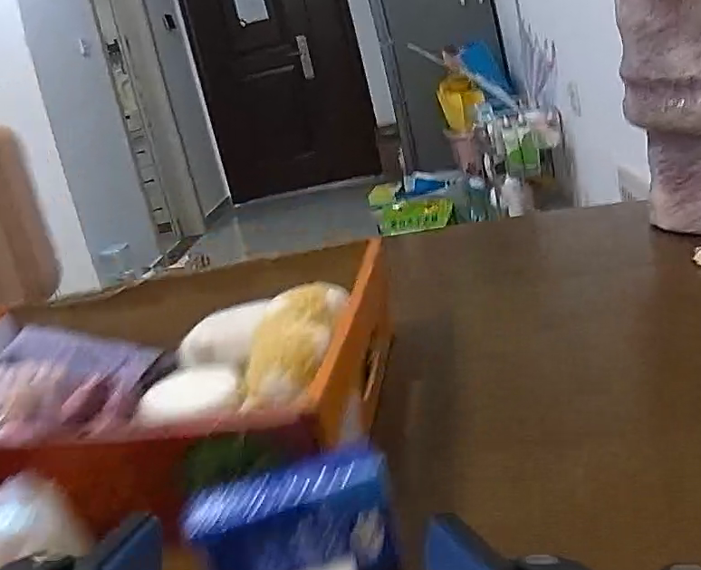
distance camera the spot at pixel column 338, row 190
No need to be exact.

around 4.8 m

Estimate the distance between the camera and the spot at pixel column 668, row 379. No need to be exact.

around 0.4 m

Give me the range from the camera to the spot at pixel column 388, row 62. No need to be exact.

around 3.0 m

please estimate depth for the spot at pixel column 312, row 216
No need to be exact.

around 4.2 m

